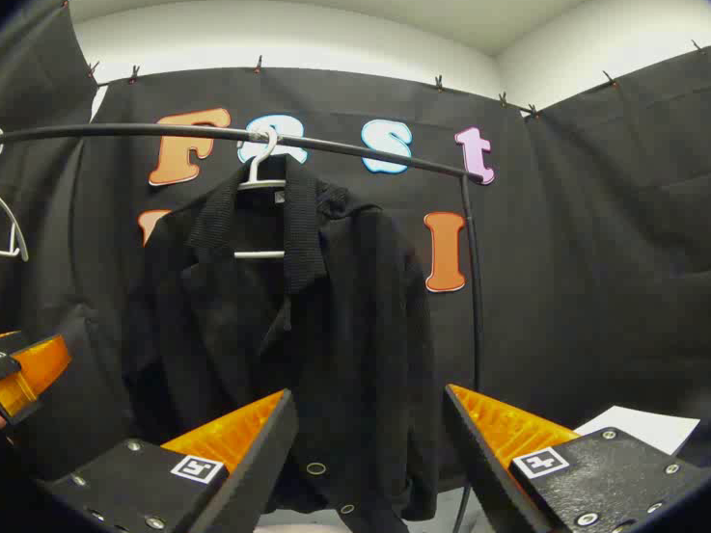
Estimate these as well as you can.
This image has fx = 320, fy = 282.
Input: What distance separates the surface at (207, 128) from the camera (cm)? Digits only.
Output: 34.2
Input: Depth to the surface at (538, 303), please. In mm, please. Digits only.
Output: 1205
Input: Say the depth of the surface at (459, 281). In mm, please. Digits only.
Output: 1130
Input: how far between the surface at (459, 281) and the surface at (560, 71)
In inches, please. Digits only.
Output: 67.3
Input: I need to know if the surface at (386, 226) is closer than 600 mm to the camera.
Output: yes
